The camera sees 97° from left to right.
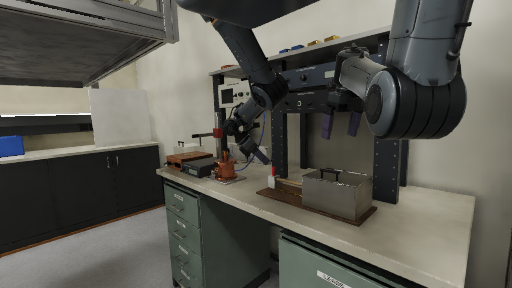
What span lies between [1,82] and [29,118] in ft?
3.63

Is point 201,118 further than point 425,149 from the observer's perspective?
Yes

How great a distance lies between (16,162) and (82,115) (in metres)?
0.85

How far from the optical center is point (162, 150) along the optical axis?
10.126 feet

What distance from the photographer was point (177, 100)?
2.61 meters

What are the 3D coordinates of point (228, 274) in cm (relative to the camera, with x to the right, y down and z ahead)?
(-17.2, 81.9, 142.6)

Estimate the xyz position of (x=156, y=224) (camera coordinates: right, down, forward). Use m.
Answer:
(-1.166, 0.943, 2.663)

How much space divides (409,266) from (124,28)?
990 mm

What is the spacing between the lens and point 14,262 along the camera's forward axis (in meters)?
2.04

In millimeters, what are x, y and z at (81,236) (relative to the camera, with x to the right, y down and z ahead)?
(-1881, 997, 2450)

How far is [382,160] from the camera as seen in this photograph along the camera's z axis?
86.6cm

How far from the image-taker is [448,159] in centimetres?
96.0

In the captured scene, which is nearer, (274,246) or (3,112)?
(274,246)

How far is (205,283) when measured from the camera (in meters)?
1.31

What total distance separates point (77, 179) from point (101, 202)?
0.38m

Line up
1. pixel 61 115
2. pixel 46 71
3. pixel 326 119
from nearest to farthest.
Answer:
1. pixel 326 119
2. pixel 46 71
3. pixel 61 115

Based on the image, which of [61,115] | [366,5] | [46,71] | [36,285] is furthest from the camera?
[61,115]

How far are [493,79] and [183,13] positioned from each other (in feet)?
7.95

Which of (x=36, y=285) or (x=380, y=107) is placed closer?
(x=380, y=107)

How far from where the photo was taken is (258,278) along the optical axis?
1.65 meters

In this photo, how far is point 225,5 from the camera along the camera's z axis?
0.39 meters

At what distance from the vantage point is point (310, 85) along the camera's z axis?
3.412 ft

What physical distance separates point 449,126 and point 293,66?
1.14 m
